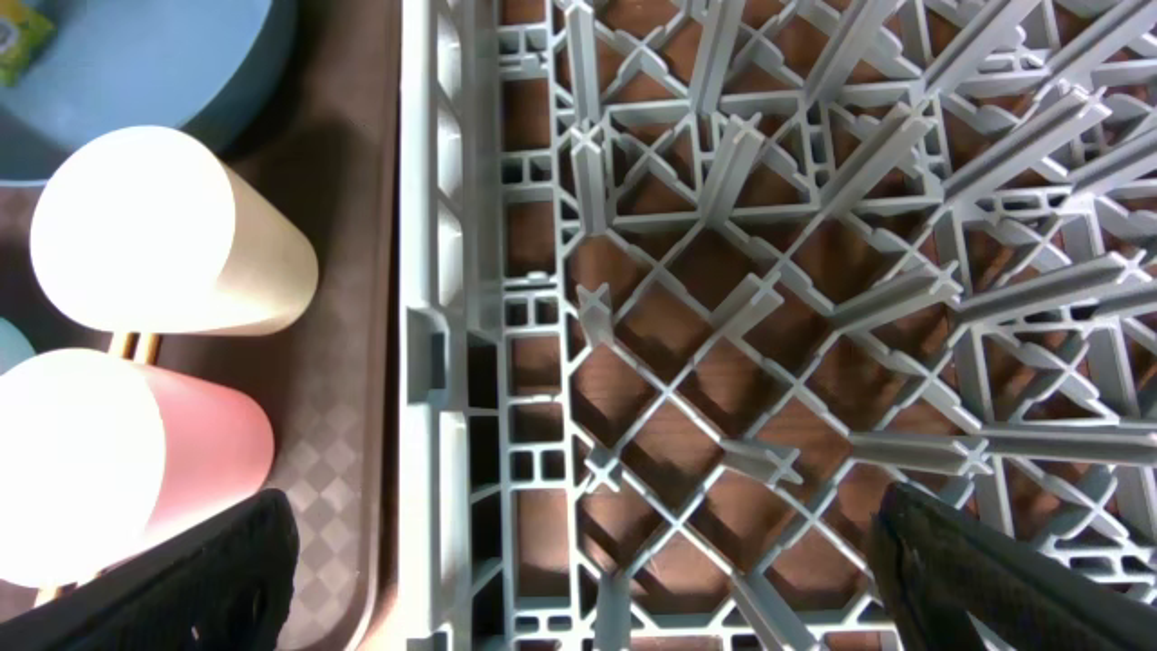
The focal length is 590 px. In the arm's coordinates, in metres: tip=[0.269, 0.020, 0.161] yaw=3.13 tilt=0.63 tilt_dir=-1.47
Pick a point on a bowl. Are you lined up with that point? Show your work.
Bowl: at (147, 62)
Where the gripper would land if it went straight down: (603, 481)
Error right in the picture ≈ -0.244 m
Error up in the picture ≈ 0.212 m
Picture right, in the arm's axes = (cos(yaw), sin(yaw)) = (cos(3.13), sin(3.13)) = (-1.000, 0.012)
Picture up, in the arm's axes = (-sin(yaw), cos(yaw)) = (-0.012, -1.000)
Move = error right · picture right + error up · picture up = -0.244 · (-1.000, 0.012) + 0.212 · (-0.012, -1.000) = (0.241, -0.215) m
New position = tip + move = (0.269, 0.020) + (0.241, -0.215) = (0.510, -0.195) m
Length of the move = √(0.241² + (-0.215)²) = 0.323 m
Lined up (within 0.02 m)? 0.323 ≥ 0.02, so no
